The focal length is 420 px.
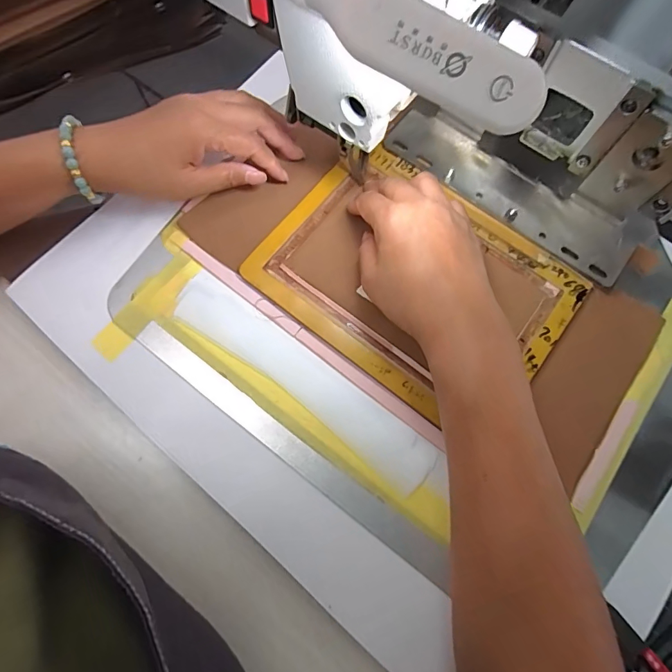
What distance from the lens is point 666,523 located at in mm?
291

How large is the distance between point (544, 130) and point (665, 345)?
0.640ft

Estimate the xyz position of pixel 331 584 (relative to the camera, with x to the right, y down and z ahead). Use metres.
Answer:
(-0.003, 0.163, 0.278)

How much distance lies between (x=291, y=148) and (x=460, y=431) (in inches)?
10.43

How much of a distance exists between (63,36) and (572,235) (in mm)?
520

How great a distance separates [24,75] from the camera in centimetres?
43.3

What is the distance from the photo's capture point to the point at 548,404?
0.320 m

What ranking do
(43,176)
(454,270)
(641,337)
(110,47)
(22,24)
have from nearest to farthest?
1. (454,270)
2. (43,176)
3. (641,337)
4. (22,24)
5. (110,47)

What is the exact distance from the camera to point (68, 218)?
365 mm

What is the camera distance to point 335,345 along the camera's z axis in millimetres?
324

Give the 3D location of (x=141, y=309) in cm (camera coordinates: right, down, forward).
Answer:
(-15.0, -2.1, 32.8)

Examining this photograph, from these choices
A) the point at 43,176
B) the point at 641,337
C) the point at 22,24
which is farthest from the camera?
the point at 22,24

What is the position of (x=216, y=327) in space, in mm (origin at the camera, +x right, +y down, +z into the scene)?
(-92, -7, 327)

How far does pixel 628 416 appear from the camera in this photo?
1.035ft

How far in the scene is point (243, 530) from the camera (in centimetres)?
29.7

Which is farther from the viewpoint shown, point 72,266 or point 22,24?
point 22,24

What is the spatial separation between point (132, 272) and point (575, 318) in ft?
1.165

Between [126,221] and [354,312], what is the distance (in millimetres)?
208

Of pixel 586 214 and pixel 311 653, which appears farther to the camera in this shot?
pixel 586 214

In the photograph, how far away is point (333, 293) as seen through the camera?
1.097 ft

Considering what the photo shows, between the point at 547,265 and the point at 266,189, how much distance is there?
24.0 centimetres

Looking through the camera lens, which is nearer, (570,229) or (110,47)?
(570,229)

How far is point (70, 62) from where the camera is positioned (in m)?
0.454
